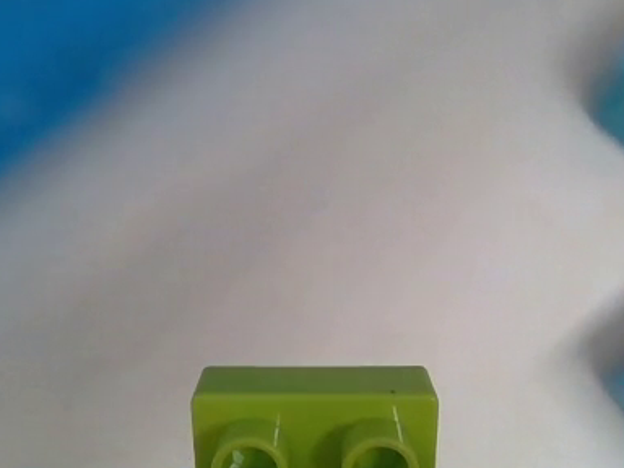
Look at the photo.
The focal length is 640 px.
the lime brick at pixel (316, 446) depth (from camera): 0.08 m
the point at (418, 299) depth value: 0.20 m
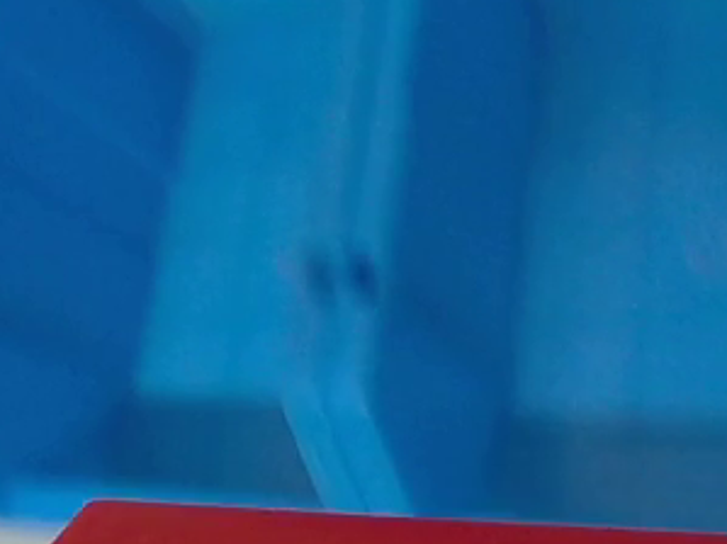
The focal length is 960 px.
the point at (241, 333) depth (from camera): 0.36 m
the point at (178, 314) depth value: 0.38 m
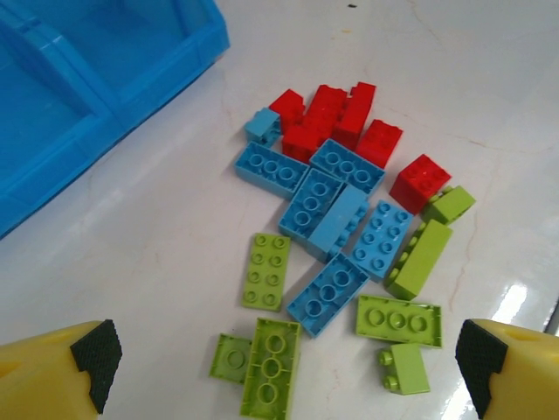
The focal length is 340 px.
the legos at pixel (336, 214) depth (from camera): 0.28 m
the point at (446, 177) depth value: 0.29 m
